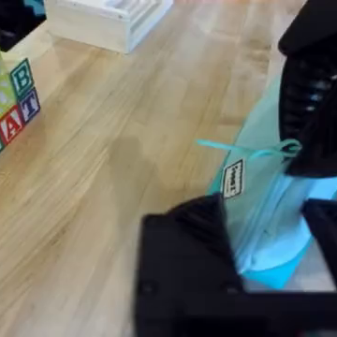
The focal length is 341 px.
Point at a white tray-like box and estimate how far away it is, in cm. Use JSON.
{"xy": [108, 17], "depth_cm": 40.8}
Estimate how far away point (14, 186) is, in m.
0.284
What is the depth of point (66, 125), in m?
0.339
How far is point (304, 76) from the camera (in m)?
0.180
